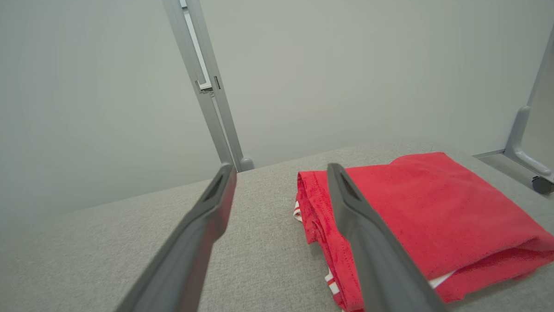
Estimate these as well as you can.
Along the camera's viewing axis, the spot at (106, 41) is 20.6 inches out.
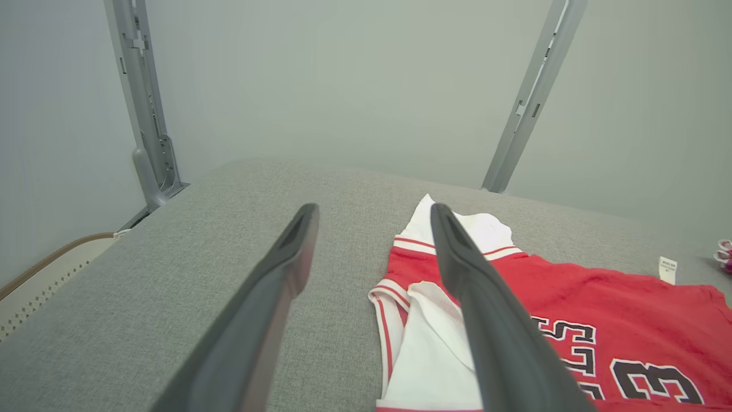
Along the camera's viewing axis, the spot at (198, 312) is 9.4 inches out.
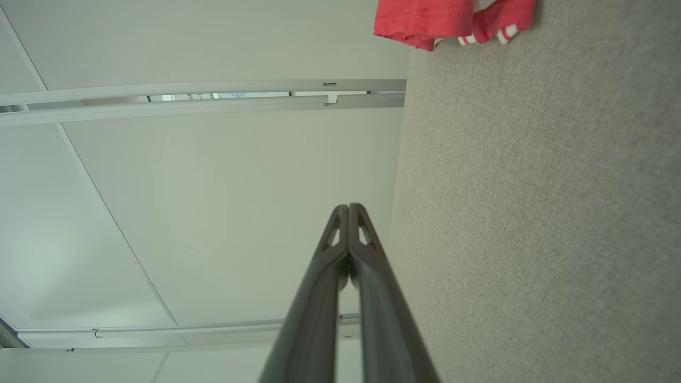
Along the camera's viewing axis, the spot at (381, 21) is 10.4 inches out.
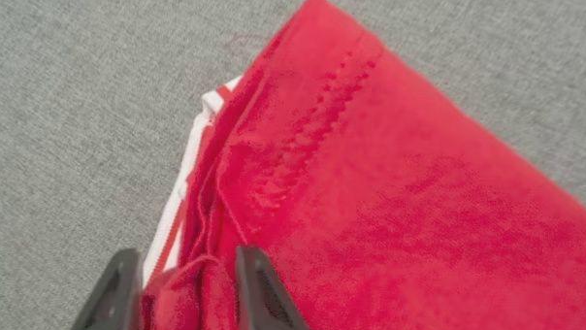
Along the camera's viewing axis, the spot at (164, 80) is 6.7 inches out.
